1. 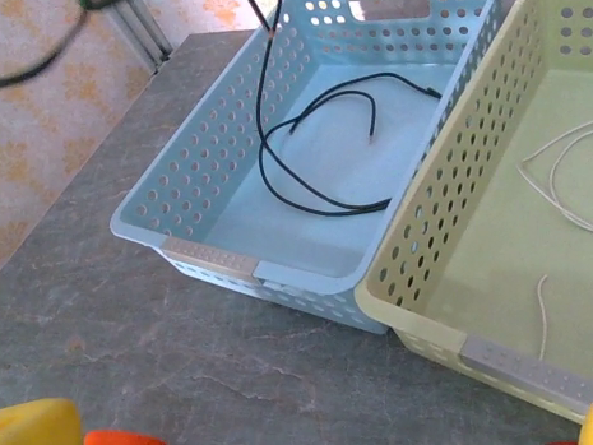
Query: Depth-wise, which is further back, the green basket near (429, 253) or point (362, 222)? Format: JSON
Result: {"value": "point (362, 222)"}
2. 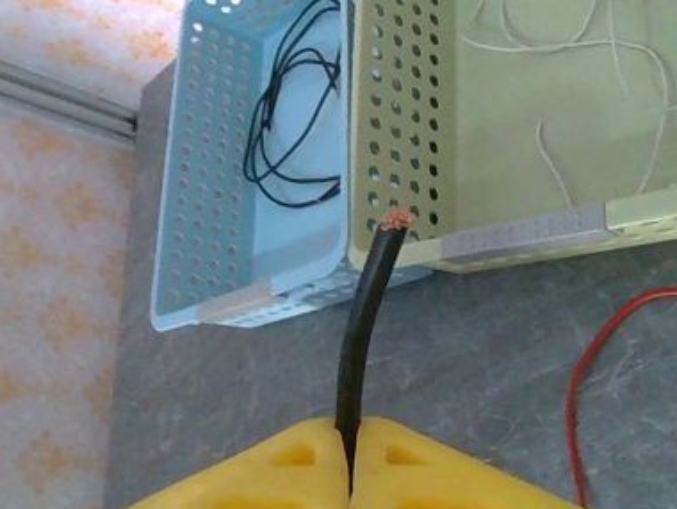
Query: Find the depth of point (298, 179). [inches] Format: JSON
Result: {"value_in": 21.4}
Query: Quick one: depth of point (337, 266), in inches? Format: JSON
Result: {"value_in": 14.3}
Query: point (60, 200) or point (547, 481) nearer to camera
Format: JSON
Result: {"value": "point (547, 481)"}
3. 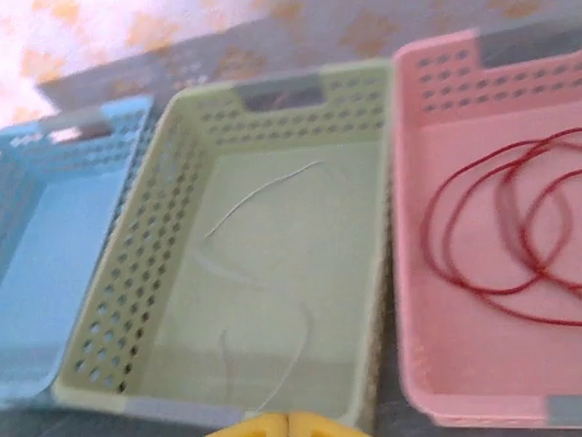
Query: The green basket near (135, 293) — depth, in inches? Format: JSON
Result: {"value_in": 15.7}
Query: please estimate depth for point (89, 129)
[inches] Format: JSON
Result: {"value_in": 20.7}
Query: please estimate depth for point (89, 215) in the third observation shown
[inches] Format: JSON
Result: {"value_in": 21.2}
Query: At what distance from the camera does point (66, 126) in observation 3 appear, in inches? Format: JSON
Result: {"value_in": 20.7}
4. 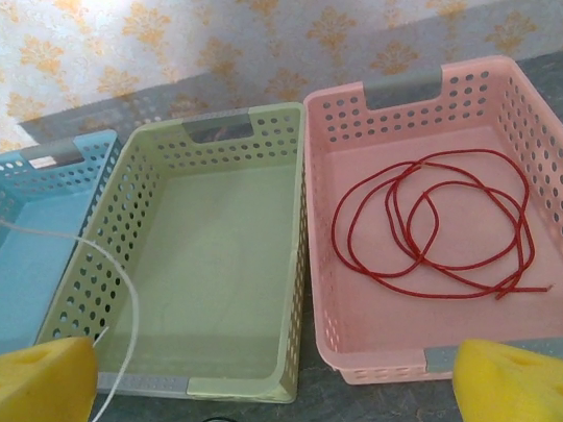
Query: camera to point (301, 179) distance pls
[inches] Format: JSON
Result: {"value_in": 14.2}
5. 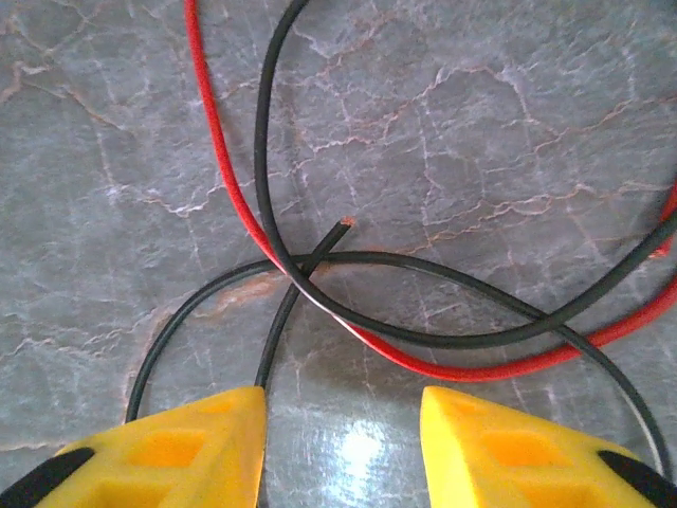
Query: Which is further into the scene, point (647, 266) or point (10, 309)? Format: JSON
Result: {"value": "point (10, 309)"}
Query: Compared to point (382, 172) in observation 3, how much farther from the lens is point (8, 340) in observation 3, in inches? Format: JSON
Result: {"value_in": 5.2}
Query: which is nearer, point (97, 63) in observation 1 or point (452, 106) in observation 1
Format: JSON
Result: {"value": "point (452, 106) in observation 1"}
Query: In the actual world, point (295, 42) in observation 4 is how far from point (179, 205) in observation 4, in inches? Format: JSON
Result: {"value_in": 9.7}
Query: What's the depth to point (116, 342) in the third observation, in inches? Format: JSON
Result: {"value_in": 14.7}
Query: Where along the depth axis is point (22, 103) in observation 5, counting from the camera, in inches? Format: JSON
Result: {"value_in": 5.3}
